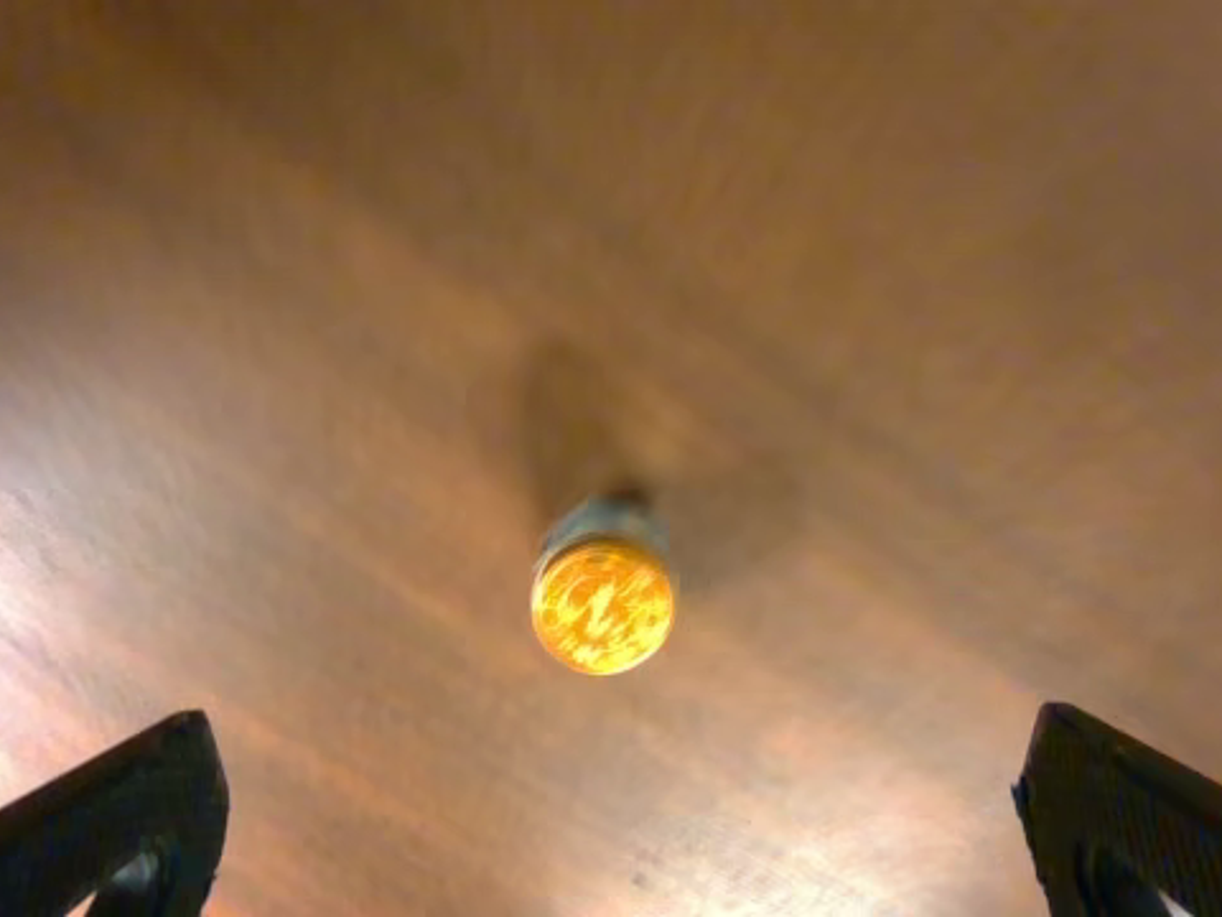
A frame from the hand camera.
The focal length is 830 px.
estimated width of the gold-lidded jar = 4 cm
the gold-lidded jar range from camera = 24 cm
